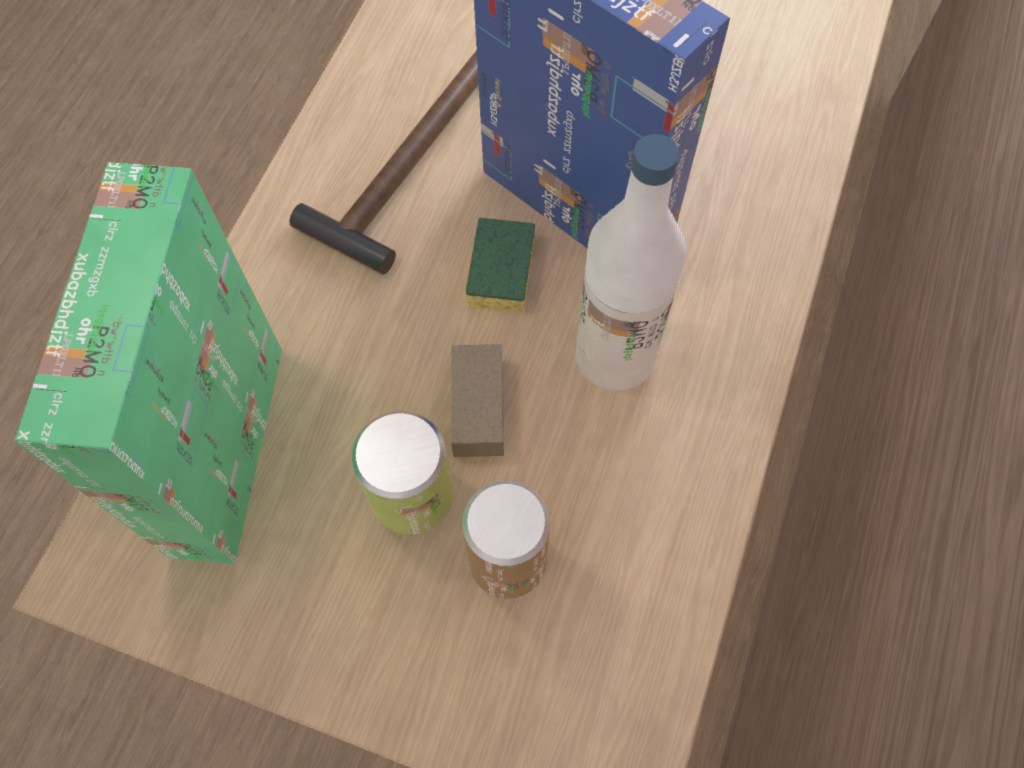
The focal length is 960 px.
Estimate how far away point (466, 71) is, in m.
1.02
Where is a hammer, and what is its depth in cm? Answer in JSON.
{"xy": [386, 182], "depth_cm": 96.6}
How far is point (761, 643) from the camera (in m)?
1.53
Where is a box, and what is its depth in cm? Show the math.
Position in the image: (477, 401)
Edge pixels: (477, 345), (477, 456)
Span in pixels = 456 − 345 = 111 px
True span ≈ 10.2 cm
Distance = focal length × true span ÷ span in pixels = 960 × 10.2 ÷ 111 = 88.2 cm
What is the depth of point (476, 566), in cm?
74.9
